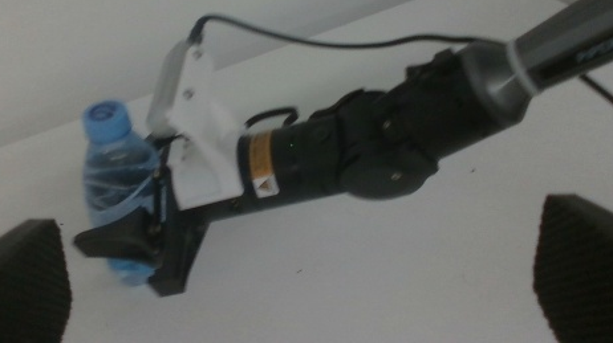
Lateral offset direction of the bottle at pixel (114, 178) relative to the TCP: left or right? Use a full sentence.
The lateral correction needed for the bottle at pixel (114, 178) is to the left.
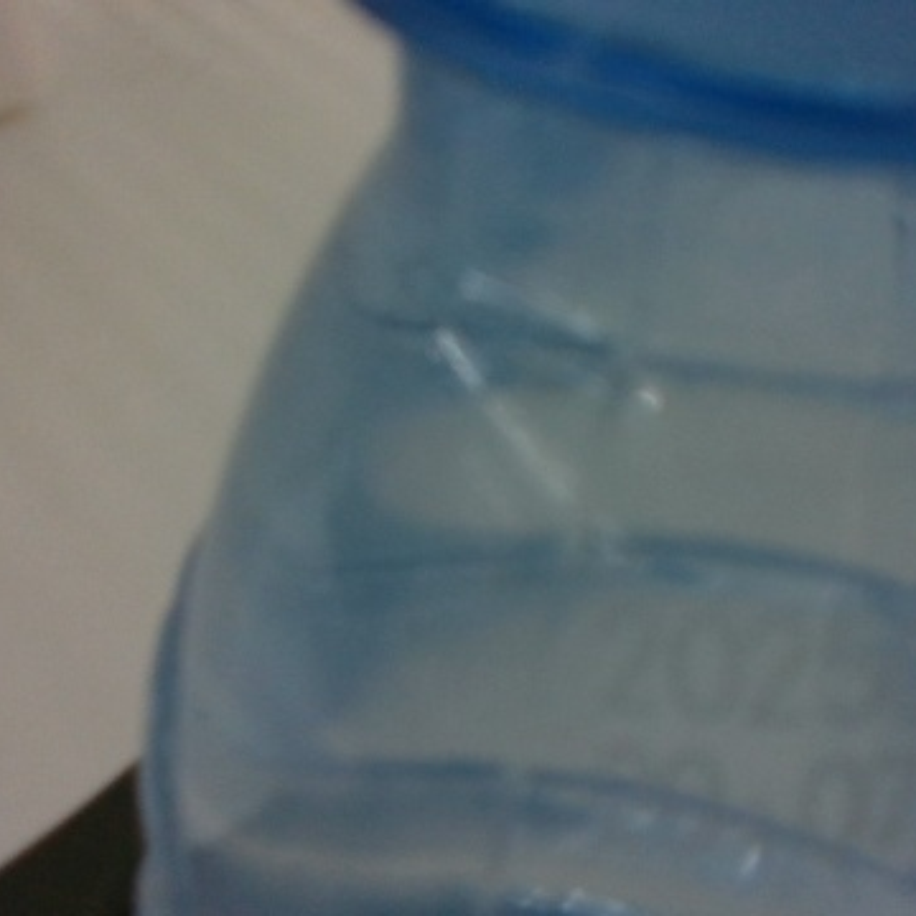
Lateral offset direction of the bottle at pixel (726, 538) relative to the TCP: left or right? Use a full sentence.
The lateral correction needed for the bottle at pixel (726, 538) is to the right.
